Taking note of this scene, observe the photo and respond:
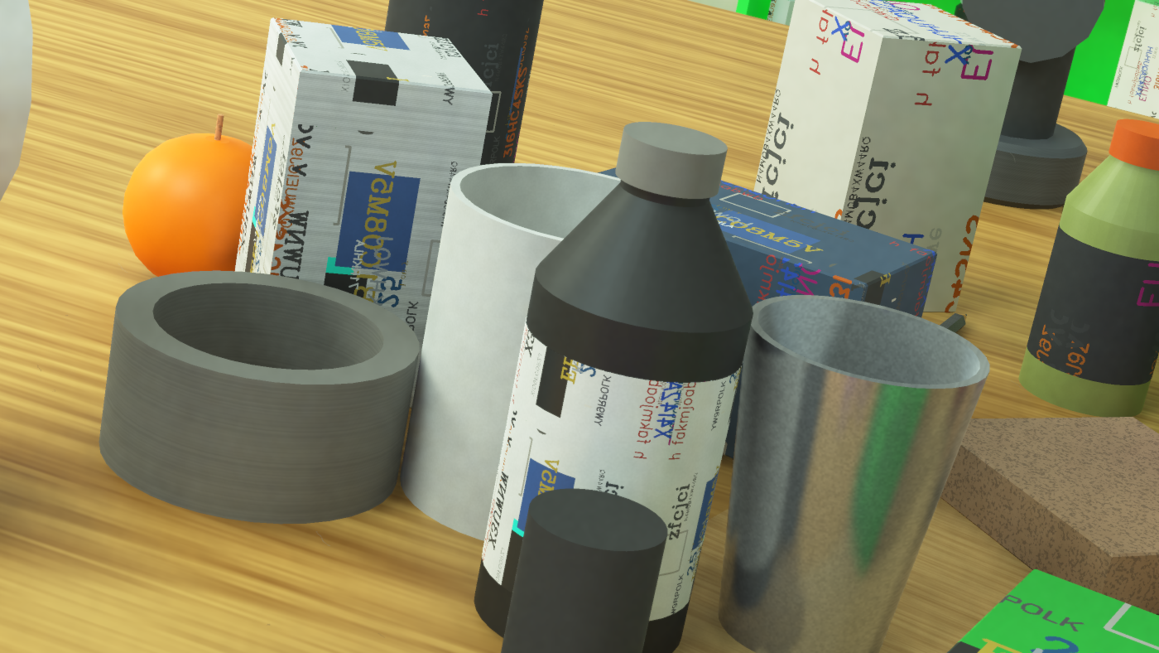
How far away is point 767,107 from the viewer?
139.8cm

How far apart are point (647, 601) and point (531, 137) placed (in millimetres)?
624

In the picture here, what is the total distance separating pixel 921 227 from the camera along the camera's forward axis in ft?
3.439

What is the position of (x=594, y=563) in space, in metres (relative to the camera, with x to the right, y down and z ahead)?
(0.004, 0.063, 0.621)

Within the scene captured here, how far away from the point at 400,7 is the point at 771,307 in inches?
11.33

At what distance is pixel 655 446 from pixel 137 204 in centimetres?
31.6

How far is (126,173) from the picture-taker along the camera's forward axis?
1.044 meters

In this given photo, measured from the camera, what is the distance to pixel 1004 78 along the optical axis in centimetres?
103.7

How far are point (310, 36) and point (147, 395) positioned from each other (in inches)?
6.65

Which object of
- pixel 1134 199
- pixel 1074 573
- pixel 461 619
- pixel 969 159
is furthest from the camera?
pixel 969 159

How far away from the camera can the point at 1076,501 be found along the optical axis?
2.645 ft

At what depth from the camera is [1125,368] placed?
3.184ft

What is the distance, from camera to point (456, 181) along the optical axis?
29.68 inches

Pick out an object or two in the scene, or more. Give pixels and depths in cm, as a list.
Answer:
- box (359, 161): 80.4 cm

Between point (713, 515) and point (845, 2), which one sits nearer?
point (713, 515)

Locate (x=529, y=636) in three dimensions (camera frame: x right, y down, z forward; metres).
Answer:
(-0.014, 0.085, 0.634)

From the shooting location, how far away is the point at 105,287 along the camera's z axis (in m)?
0.904

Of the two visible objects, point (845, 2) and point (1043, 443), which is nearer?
point (1043, 443)
